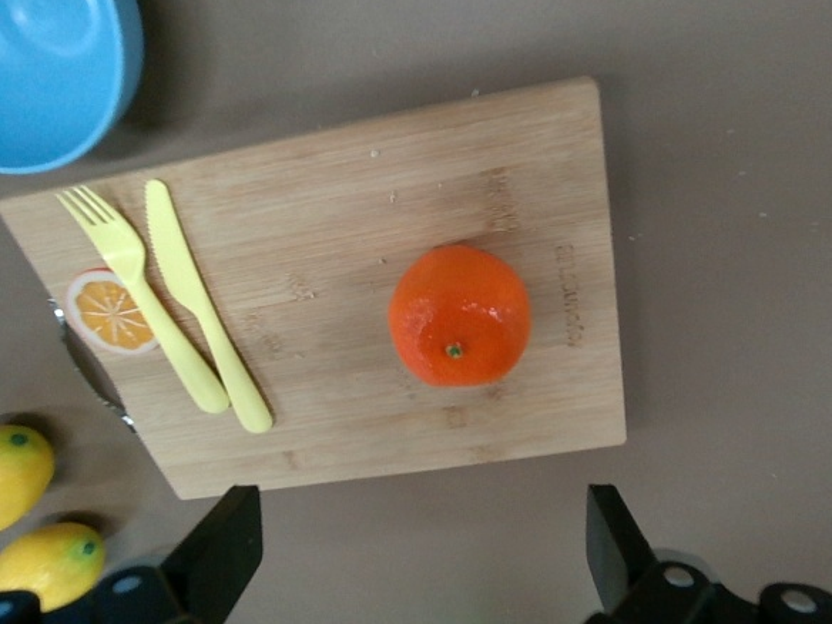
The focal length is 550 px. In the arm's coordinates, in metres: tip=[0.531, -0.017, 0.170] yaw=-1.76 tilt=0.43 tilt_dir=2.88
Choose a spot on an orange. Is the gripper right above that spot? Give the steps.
Orange: at (460, 316)
Going straight down, the gripper lands at: (445, 302)
Gap right in the picture: about 0.007 m
Gap up in the picture: about -0.007 m
Picture right, in the arm's axes = (cos(yaw), sin(yaw)) = (cos(-1.76), sin(-1.76)) = (-0.188, -0.982)
Picture up, in the arm's axes = (-sin(yaw), cos(yaw)) = (0.982, -0.188)
Move = gap right * picture right + gap up * picture up = 0.007 * (-0.188, -0.982) + (-0.007) * (0.982, -0.188) = (-0.008, -0.006) m
Goal = tip + move = (0.531, -0.017) + (-0.008, -0.006) = (0.523, -0.023) m
Length of the move = sqrt((-0.008)^2 + (-0.006)^2) = 0.010 m
Lined up (within 0.02 m)? 0.010 < 0.02, so yes
